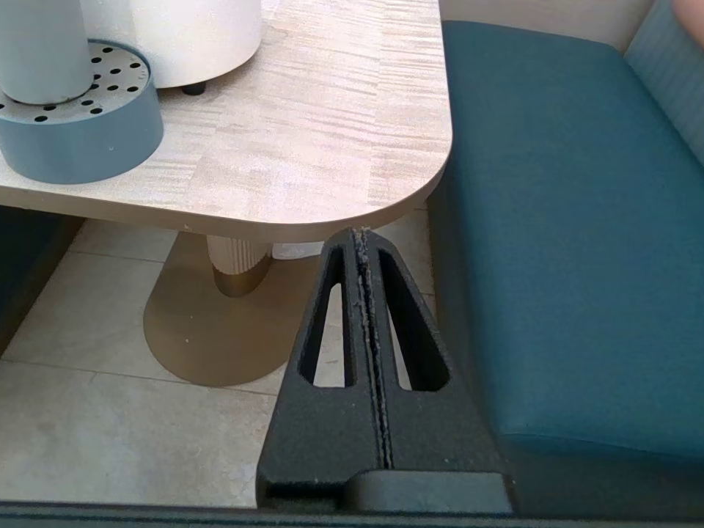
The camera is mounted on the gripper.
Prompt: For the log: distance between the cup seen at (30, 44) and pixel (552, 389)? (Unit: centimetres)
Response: 64.6 cm.

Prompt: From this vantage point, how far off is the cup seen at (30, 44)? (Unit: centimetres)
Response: 26.8 cm.

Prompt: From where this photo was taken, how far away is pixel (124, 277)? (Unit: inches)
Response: 45.2 in.

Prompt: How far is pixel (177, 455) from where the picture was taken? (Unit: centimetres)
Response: 89.0 cm.

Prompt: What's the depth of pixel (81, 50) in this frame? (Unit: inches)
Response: 11.8 in.

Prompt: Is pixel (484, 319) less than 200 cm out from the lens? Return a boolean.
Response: True

